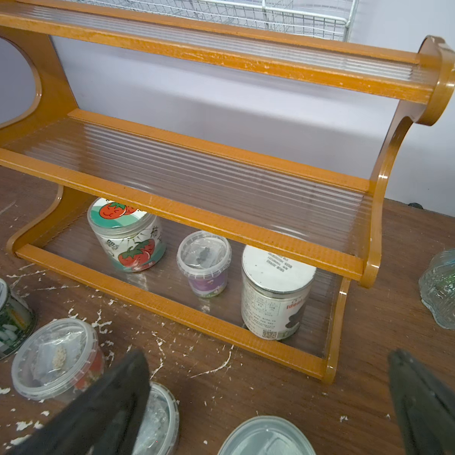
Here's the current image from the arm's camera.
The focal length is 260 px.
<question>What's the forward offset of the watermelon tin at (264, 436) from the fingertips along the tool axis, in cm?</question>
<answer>3.4</answer>
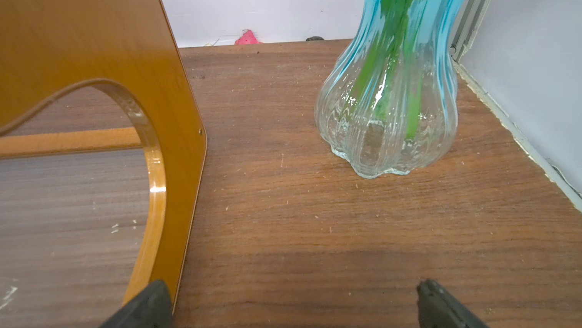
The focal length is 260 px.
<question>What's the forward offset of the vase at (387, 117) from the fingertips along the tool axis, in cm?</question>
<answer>11.9</answer>
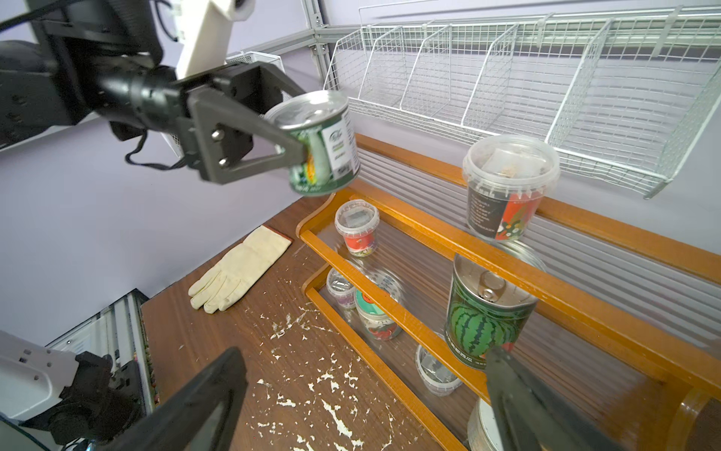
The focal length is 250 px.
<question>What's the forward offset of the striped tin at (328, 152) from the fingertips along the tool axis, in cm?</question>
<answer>13.9</answer>
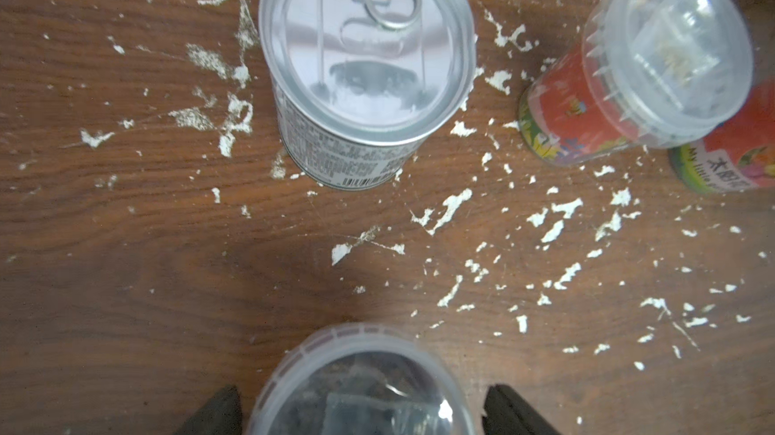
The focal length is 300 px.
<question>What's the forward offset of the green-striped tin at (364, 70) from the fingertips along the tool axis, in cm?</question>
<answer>5.2</answer>
